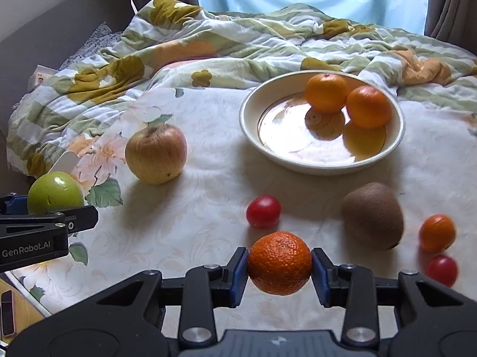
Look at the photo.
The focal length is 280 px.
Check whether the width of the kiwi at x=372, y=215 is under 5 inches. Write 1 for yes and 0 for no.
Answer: 1
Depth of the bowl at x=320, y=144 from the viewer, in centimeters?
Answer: Close to 32.3 centimeters.
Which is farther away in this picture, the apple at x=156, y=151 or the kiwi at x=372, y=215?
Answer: the apple
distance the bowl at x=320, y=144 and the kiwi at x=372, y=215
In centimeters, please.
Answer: Straight line: 12.7 centimeters.
